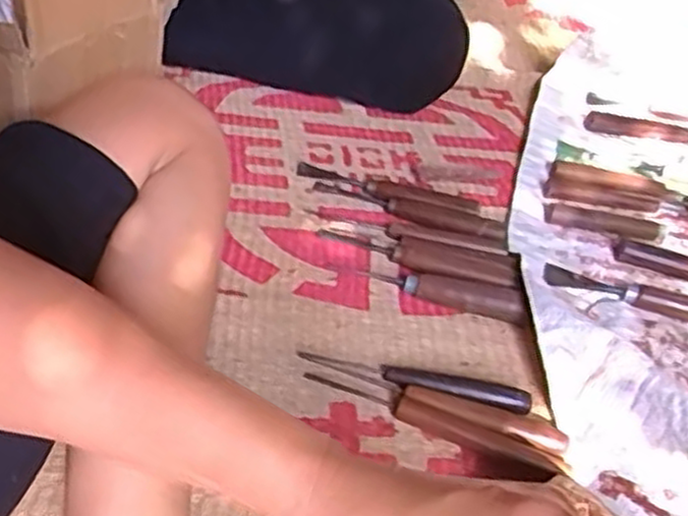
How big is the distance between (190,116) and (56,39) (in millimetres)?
110

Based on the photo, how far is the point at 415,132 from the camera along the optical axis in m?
0.81

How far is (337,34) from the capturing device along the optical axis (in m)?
0.77

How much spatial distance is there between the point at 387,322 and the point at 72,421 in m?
0.34

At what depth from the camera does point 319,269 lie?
0.63 m

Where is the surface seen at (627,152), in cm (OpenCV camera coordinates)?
(30.1, -11.4, 83.7)

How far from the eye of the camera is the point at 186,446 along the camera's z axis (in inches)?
11.26

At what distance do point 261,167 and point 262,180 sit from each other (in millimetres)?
20

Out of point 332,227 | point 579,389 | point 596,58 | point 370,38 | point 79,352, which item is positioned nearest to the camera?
point 79,352

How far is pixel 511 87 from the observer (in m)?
0.90

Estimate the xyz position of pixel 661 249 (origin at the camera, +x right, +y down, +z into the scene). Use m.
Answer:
(0.277, -0.008, 0.693)

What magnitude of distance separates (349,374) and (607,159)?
42.8 centimetres

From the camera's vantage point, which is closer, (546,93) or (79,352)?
(79,352)

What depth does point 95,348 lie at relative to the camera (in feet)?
0.96

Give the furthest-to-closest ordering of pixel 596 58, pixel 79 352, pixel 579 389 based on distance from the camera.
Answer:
pixel 596 58, pixel 579 389, pixel 79 352

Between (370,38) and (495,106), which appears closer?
(370,38)

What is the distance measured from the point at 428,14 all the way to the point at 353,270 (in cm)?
29.6

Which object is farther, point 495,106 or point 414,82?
point 495,106

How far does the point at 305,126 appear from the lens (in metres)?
0.79

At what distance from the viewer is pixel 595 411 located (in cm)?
55.3

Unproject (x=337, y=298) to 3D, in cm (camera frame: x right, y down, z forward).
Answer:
(-0.6, 3.3, 61.2)

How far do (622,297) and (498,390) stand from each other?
0.17 m

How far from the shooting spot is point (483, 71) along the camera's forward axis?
36.27 inches
